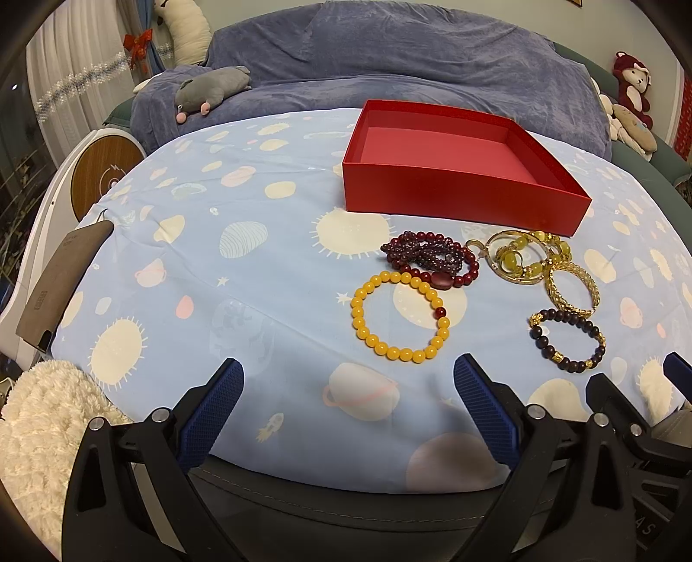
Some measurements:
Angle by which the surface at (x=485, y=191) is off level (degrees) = 88
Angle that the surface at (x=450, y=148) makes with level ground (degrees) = 1
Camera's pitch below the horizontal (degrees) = 51
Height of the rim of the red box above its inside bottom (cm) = 4.6
